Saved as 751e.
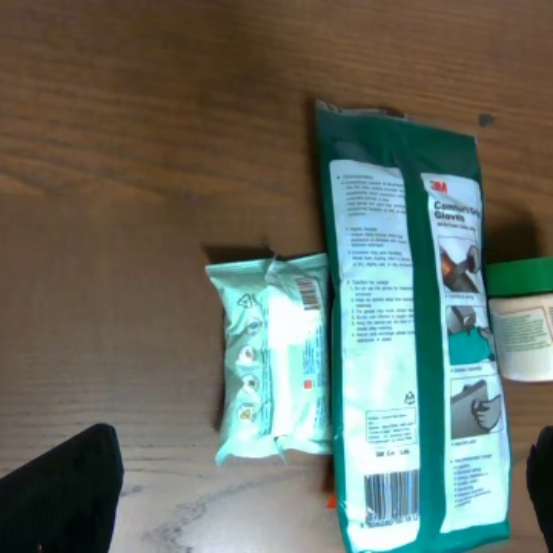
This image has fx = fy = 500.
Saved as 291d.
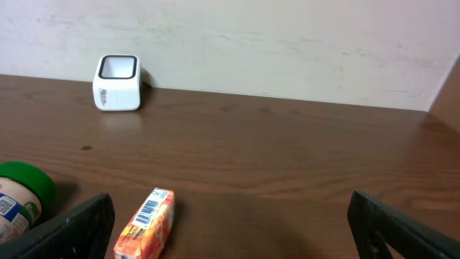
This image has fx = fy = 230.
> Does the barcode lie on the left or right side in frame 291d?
Left.
